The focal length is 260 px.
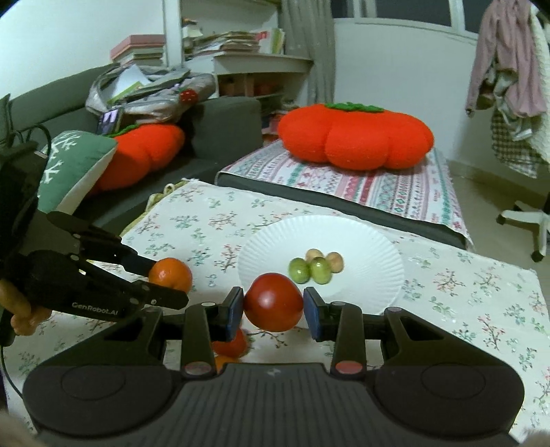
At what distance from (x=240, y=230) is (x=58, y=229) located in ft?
1.016

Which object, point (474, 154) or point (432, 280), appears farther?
point (474, 154)

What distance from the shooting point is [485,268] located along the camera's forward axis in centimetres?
32.6

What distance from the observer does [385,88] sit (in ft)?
5.056

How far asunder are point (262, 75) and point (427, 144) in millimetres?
1653

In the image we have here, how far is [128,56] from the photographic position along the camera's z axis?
31.39 inches

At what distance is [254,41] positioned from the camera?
40.94 inches

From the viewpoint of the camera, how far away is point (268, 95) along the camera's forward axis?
171.4 centimetres

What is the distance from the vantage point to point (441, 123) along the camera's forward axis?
1.423 m

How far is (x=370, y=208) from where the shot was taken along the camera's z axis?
441 mm

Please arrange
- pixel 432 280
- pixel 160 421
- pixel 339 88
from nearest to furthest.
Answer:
pixel 160 421 < pixel 432 280 < pixel 339 88

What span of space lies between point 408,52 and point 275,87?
107.5 cm

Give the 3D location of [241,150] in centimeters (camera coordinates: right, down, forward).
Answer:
(-9.3, -24.1, 71.2)

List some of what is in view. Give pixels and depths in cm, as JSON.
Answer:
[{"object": "smooth red tomato", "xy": [273, 302], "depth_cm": 13.7}]

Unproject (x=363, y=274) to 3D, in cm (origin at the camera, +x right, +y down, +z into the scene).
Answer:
(11.9, 5.4, 32.0)

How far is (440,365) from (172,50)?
1588 millimetres

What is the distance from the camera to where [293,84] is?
69.82 inches

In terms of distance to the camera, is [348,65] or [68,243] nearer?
[68,243]
